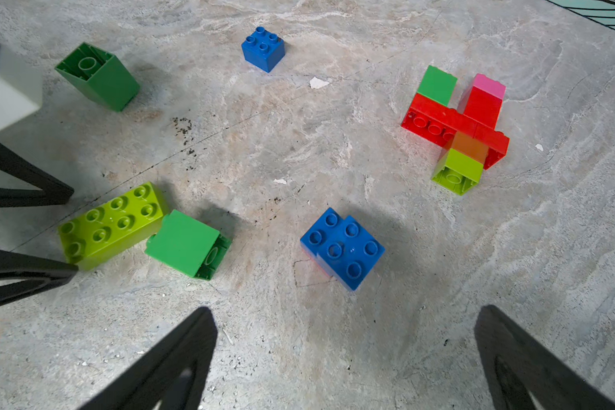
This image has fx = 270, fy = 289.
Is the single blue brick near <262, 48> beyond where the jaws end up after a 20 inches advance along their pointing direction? no
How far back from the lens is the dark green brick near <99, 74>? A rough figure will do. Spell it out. nine inches
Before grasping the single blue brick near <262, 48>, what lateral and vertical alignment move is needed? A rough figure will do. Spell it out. left three inches; up three inches
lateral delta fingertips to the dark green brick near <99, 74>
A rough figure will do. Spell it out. left eight inches
